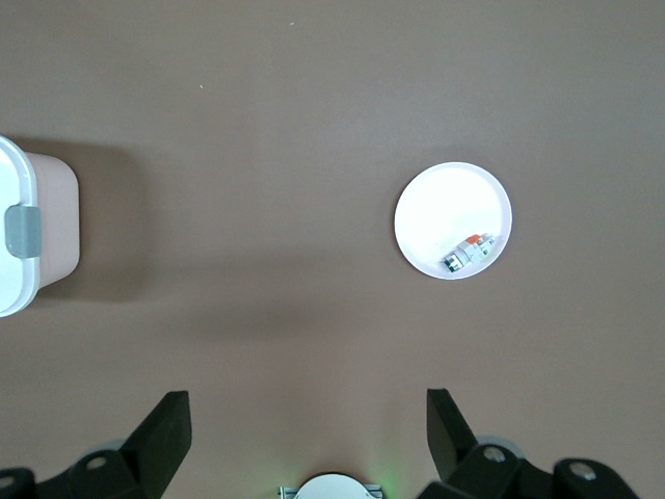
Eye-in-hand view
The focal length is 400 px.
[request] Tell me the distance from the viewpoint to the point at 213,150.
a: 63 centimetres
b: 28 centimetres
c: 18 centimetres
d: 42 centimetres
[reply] a
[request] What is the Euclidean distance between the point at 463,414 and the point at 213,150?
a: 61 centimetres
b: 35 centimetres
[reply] a
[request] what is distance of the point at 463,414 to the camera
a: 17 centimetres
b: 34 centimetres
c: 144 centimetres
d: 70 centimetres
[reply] d
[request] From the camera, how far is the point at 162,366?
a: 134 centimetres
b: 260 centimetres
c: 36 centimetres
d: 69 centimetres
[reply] d
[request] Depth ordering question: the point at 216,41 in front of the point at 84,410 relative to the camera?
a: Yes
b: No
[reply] a
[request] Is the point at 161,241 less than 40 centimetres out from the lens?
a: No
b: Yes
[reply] a
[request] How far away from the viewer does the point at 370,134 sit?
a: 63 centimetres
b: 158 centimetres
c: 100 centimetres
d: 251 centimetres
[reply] a
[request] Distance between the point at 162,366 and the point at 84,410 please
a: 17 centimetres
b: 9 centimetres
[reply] a
